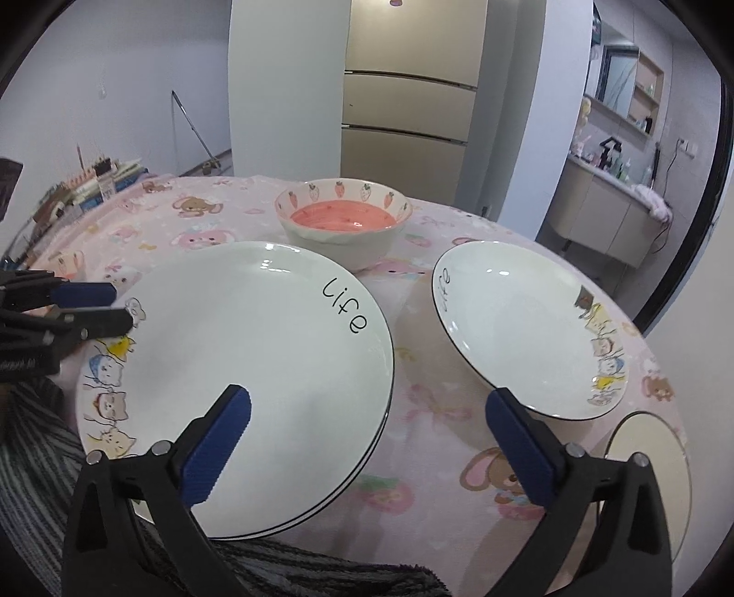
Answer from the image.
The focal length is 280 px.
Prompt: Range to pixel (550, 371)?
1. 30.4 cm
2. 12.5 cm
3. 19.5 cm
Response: 3

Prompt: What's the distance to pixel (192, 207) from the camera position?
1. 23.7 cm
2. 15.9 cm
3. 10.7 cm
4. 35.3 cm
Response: 4

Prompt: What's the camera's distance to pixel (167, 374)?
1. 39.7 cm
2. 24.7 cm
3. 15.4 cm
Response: 3

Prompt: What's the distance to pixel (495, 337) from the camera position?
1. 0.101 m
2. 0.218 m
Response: 2

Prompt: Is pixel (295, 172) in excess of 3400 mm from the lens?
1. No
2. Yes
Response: 1

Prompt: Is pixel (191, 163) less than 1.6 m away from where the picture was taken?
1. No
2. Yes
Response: 1

